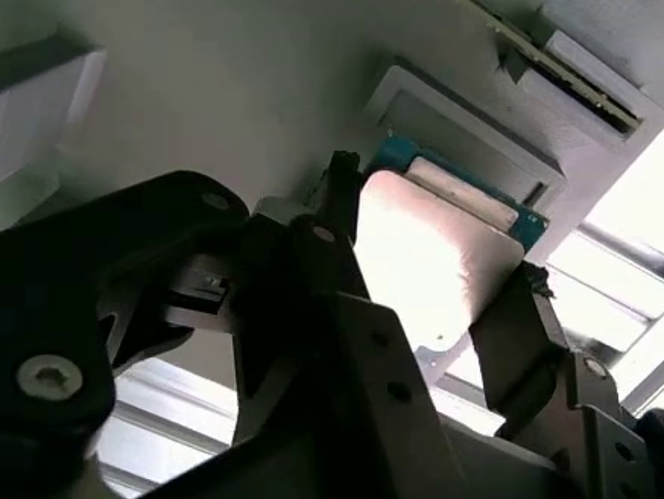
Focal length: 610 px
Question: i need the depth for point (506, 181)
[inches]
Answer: Roughly 6.4 inches

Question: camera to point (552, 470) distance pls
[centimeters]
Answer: Roughly 8.6 centimeters

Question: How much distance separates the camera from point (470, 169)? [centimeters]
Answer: Roughly 16.3 centimeters

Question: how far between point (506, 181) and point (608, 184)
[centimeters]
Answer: Roughly 3.4 centimeters

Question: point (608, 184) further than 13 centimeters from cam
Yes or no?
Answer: Yes

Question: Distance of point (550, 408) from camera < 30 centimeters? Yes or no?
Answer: Yes

